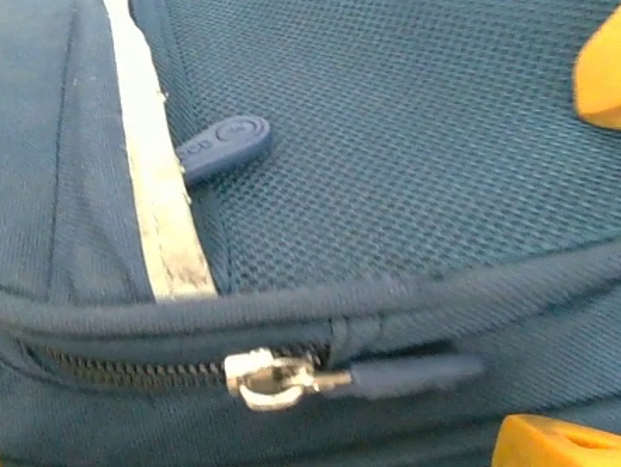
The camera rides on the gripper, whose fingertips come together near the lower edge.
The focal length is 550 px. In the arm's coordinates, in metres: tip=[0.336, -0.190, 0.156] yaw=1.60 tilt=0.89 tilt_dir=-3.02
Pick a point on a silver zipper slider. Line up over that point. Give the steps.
Silver zipper slider: at (277, 380)
Going straight down, the gripper lands at: (257, 459)
Error right in the image ≈ 0.005 m
Error up in the image ≈ 0.011 m
Image right, in the arm's axes = (cos(yaw), sin(yaw)) = (cos(1.60), sin(1.60)) = (-0.029, 1.000)
Image up, in the arm's axes = (-sin(yaw), cos(yaw)) = (-1.000, -0.029)
Move = error right · image right + error up · image up = 0.005 · (-0.029, 1.000) + 0.011 · (-1.000, -0.029) = (-0.011, 0.005) m
New position = tip + move = (0.336, -0.190) + (-0.011, 0.005) = (0.325, -0.185) m
Length of the move = √((-0.011)² + 0.005²) = 0.012 m
Already lined up (within 0.02 m)? 0.012 < 0.02, so yes
